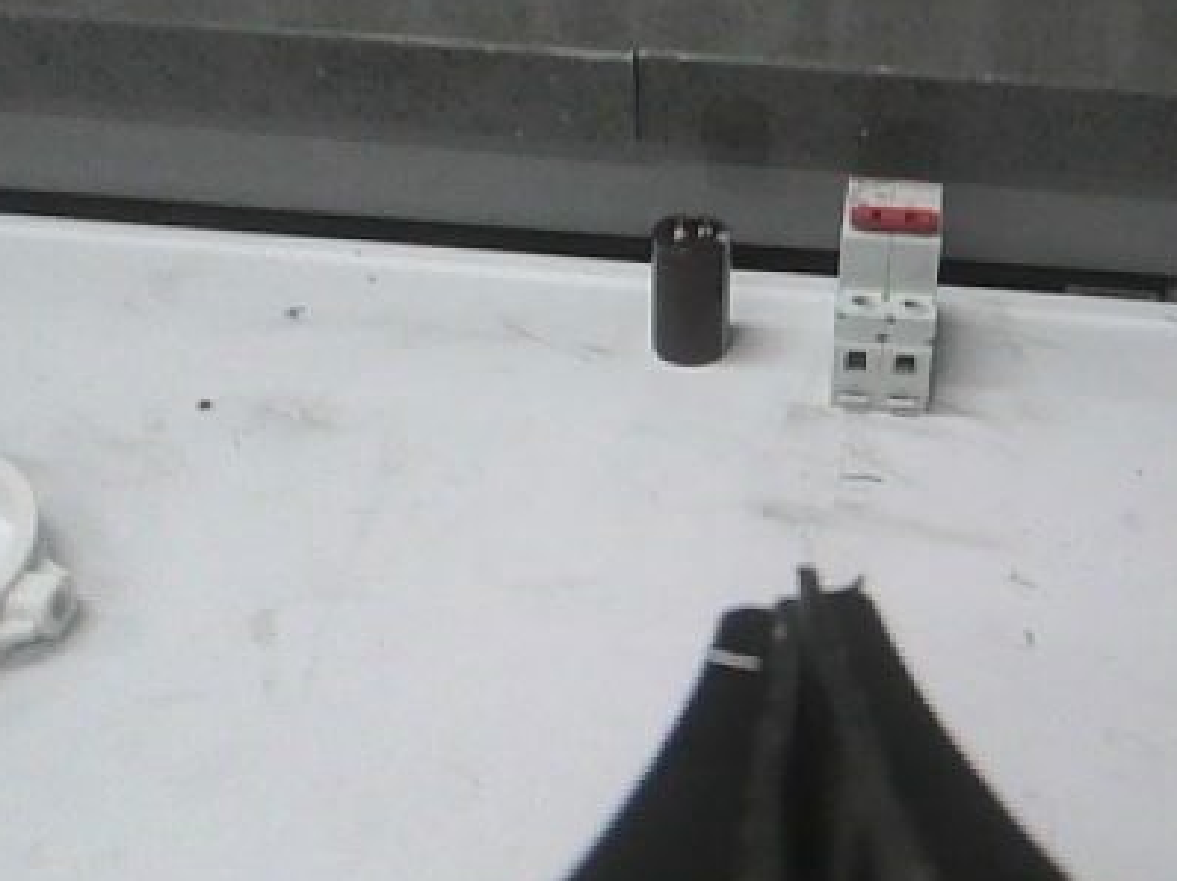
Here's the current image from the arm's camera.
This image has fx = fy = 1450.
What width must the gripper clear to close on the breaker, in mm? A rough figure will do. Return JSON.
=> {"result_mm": 34}
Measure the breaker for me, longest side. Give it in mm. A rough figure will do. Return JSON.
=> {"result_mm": 83}
